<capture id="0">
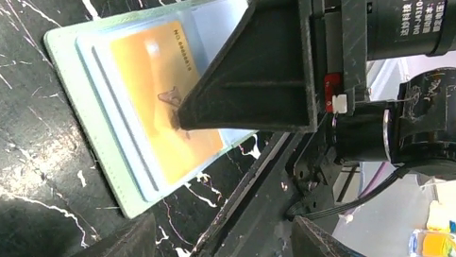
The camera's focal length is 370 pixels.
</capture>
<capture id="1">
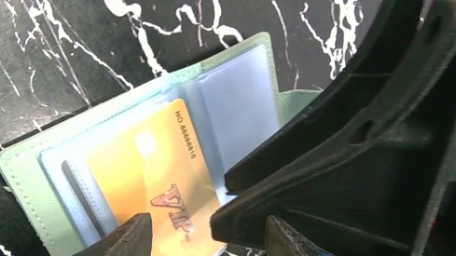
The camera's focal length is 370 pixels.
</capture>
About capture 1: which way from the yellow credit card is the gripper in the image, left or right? Right.
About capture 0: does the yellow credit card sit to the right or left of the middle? Left.
